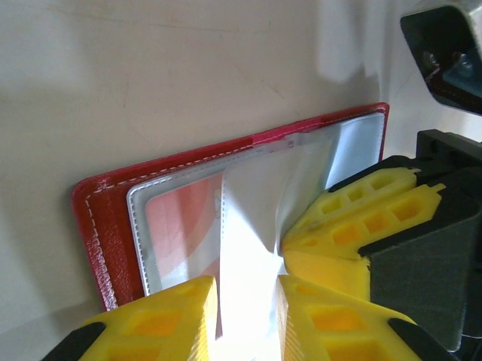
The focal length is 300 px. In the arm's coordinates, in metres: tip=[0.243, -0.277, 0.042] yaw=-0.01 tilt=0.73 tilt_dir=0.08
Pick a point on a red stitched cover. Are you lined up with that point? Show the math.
Red stitched cover: at (99, 203)
Spot straight below the gripper: (211, 262)
Offset right in the picture ≈ -0.032 m
Offset up in the picture ≈ 0.034 m
Picture right, in the arm's axes = (cos(yaw), sin(yaw)) = (cos(-0.01), sin(-0.01)) = (1.000, -0.010)
Picture up, in the arm's axes = (-sin(yaw), cos(yaw)) = (0.010, 1.000)
Move = offset right × picture right + offset up × picture up = -0.032 × (1.000, -0.010) + 0.034 × (0.010, 1.000) = (-0.032, 0.034) m
Target = tip + move = (0.243, -0.277) + (-0.032, 0.034) = (0.211, -0.243) m
Length of the move = √((-0.032)² + 0.034²) = 0.047 m
Lined up (within 0.02 m)? 0.047 ≥ 0.02, so no
